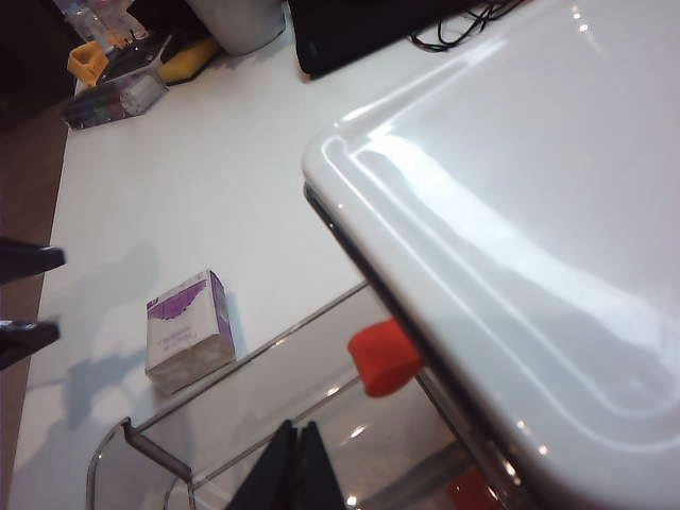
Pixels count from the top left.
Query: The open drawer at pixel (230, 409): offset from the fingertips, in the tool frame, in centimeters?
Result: 6.5 to the left; 15.5 down; 14.0 forward
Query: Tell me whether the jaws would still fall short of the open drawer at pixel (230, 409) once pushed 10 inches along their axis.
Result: No.
